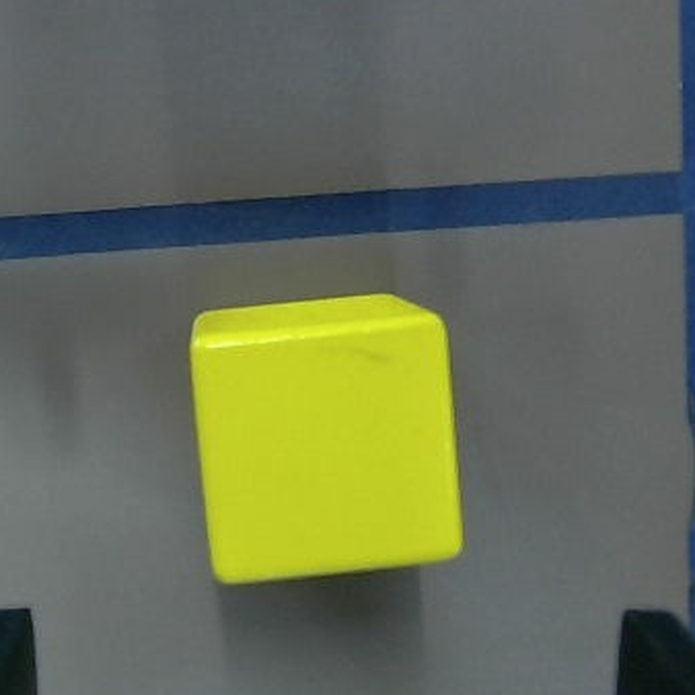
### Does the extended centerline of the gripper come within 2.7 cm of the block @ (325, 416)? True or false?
true

